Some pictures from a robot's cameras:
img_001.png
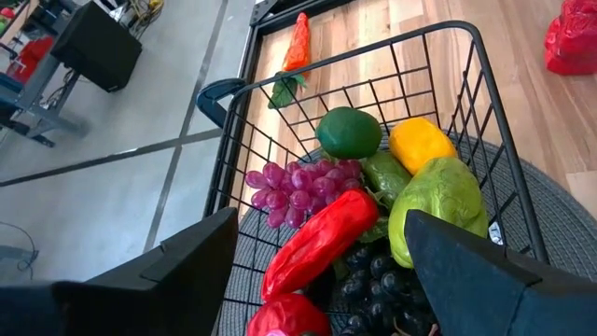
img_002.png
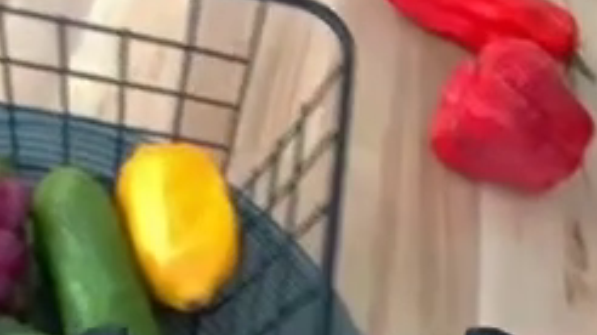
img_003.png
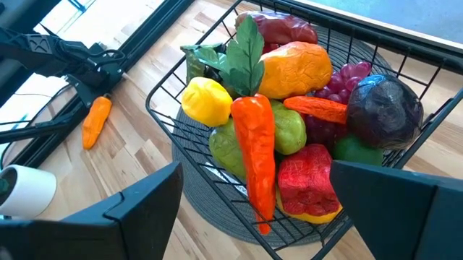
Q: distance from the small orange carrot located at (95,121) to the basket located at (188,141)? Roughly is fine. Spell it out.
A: Twenty-five centimetres.
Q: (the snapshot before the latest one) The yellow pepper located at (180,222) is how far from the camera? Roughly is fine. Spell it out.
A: Thirty-two centimetres.
